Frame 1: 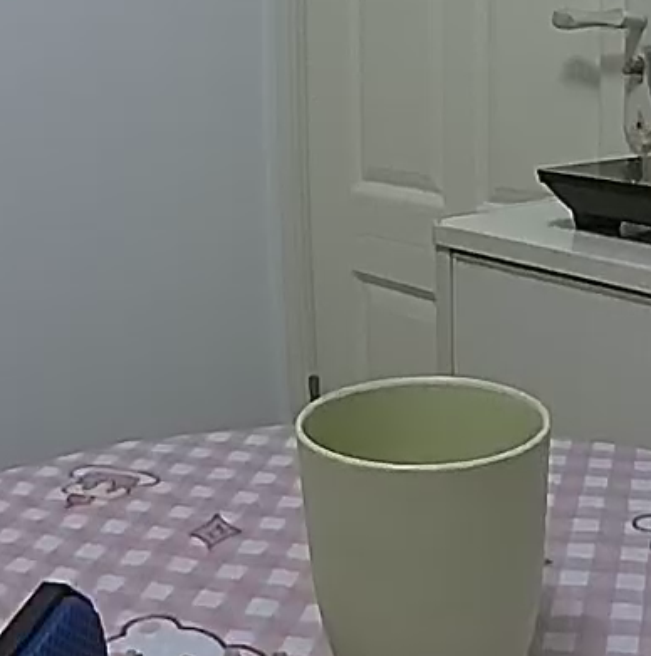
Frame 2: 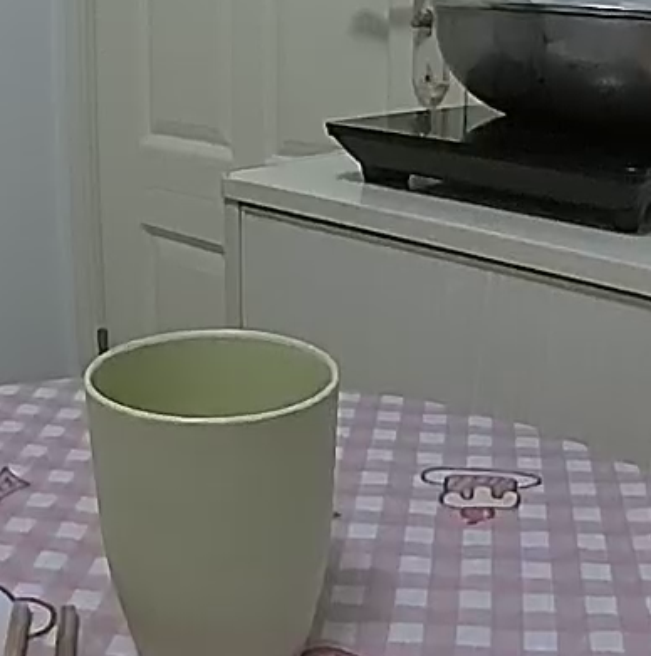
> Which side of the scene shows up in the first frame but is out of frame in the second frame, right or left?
Left.
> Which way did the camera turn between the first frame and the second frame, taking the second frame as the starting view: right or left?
Left.
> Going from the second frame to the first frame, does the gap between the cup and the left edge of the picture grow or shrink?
Grow.
